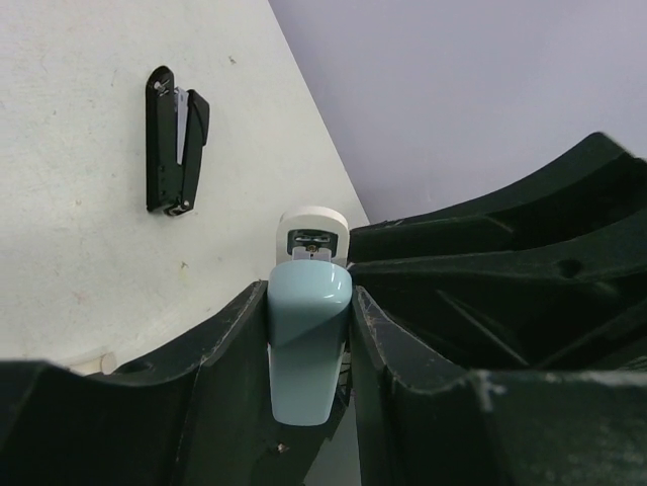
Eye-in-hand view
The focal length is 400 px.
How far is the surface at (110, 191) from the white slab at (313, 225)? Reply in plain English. Roughly 26.2 cm in a straight line.
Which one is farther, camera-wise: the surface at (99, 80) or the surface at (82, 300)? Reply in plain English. The surface at (99, 80) is the more distant one.
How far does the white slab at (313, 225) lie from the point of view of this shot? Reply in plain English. 15.6 cm or so.
